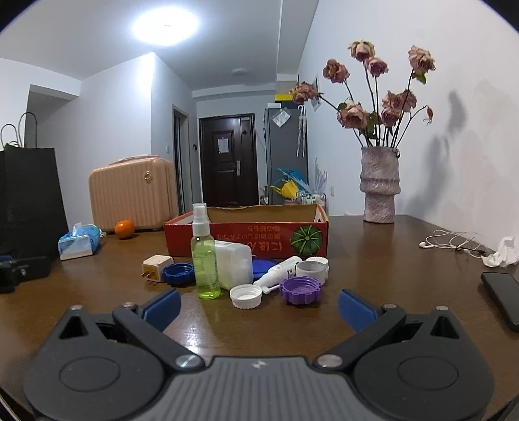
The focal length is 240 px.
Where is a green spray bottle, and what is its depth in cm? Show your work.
Location: (205, 259)
Edges: (191, 253), (215, 250)
Size in pixels = √((215 − 191)² + (253 − 250)²) = 24 px
Real size ≈ 3.2 cm
Distance = focal length × real size / size in pixels = 240 × 3.2 / 24 = 32.0 cm
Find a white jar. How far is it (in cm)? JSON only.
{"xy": [311, 268], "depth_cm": 35.8}
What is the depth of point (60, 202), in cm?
55.3
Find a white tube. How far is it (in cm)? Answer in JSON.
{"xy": [280, 270], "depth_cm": 34.6}
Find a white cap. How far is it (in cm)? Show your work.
Location: (245, 295)
Edges: (230, 298), (262, 295)
Size in pixels = √((262 − 230)² + (298 − 295)²) = 32 px
Real size ≈ 3.9 cm
Distance = focal length × real size / size in pixels = 240 × 3.9 / 32 = 29.2 cm
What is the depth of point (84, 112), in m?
2.504
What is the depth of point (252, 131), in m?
4.719
